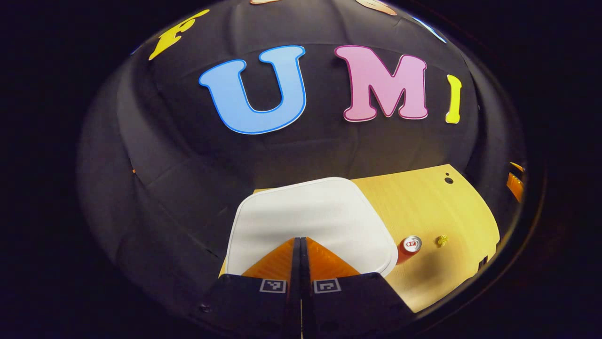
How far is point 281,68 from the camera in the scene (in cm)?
34.6

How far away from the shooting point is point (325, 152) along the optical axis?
567mm

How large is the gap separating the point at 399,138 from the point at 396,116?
0.118 metres

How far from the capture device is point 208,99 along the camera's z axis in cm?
39.0

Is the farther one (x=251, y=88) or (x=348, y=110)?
(x=348, y=110)

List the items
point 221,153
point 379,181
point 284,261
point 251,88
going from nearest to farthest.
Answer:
1. point 284,261
2. point 251,88
3. point 221,153
4. point 379,181

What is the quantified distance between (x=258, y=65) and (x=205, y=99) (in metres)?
0.223

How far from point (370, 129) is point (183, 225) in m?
0.935

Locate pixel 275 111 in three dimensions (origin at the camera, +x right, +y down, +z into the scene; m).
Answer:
(-0.080, -0.218, 0.441)

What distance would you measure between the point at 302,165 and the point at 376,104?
0.392 m

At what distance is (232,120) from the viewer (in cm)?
45.5

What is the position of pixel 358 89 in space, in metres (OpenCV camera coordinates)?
(0.180, -0.292, 0.381)

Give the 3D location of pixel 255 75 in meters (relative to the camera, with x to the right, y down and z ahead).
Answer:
(-0.139, -0.337, 0.357)

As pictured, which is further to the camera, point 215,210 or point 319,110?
point 215,210

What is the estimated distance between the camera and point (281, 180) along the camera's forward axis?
68.3 centimetres

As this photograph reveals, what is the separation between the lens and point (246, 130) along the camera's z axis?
485mm

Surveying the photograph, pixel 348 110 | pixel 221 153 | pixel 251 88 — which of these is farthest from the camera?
pixel 221 153

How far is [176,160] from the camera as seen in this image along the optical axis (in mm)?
516

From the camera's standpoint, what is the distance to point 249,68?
0.340 m

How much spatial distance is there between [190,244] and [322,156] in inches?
30.68

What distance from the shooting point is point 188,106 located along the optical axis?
39.1 centimetres

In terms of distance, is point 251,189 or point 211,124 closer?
point 211,124

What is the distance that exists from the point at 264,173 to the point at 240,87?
1.365 feet
